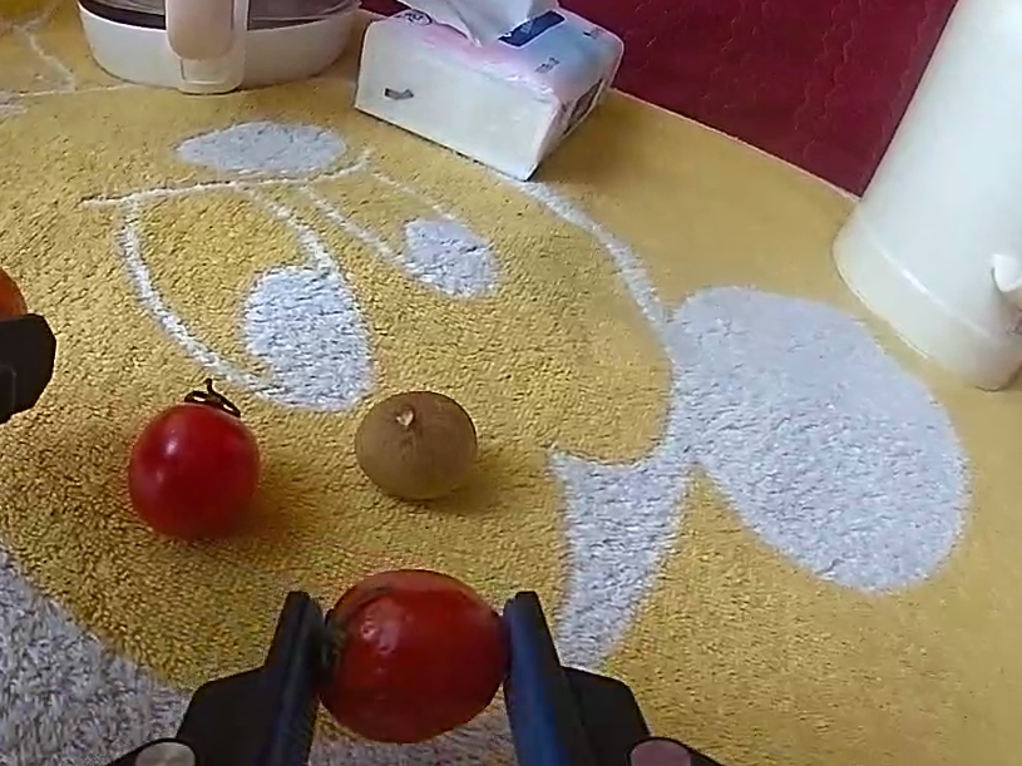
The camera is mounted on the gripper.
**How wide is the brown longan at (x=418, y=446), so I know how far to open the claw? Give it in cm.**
2.9 cm

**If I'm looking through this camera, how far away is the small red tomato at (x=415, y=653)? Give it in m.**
0.105 m

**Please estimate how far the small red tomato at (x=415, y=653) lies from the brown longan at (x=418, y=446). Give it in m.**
0.074 m

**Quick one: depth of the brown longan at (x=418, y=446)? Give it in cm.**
17.4 cm

